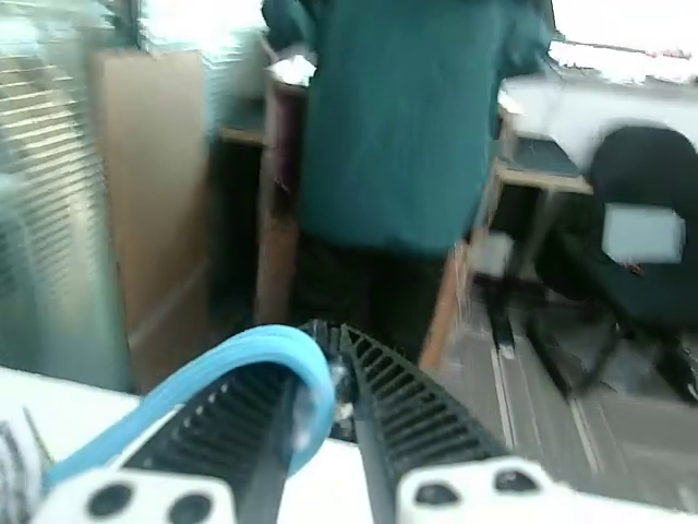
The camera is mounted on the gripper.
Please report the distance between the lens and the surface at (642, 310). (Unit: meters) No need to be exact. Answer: 1.55 m
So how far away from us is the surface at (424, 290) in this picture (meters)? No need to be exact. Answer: 1.07 m
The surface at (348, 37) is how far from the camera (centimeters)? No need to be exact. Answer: 81 cm
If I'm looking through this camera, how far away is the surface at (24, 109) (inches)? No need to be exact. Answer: 33 in
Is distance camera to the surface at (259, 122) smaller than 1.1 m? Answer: No
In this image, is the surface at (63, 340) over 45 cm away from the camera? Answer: Yes
